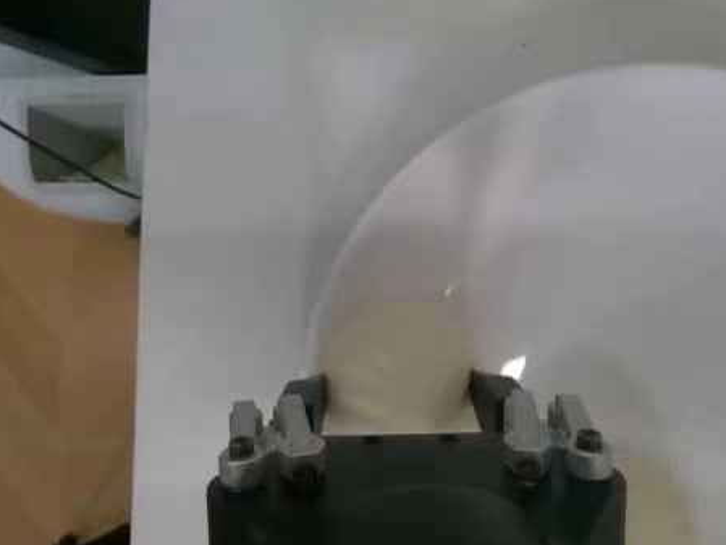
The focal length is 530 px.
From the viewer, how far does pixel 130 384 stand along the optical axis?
109.6cm

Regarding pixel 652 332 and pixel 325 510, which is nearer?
pixel 325 510

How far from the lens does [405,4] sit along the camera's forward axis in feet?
0.891

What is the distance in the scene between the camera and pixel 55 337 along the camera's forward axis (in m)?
1.126

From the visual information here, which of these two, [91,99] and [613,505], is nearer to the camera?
[613,505]

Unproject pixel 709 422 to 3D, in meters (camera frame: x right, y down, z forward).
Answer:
(0.164, 0.071, 0.243)

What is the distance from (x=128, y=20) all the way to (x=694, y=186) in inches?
32.14

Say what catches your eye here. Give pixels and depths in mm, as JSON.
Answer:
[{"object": "cream bun", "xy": [396, 390], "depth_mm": 233}]

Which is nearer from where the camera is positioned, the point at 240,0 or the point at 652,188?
the point at 652,188

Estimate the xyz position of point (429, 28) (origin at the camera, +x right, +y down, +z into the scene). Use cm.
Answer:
(3.4, -12.4, 27.0)

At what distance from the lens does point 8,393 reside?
3.761 ft

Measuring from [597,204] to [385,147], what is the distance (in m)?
0.107

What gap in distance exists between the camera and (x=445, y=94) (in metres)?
0.268

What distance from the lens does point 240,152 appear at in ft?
0.931

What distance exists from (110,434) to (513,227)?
1.093m

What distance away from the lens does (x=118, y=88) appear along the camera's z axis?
84.3 cm

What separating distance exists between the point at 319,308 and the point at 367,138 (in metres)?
0.092

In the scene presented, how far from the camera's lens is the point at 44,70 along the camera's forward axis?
0.863m
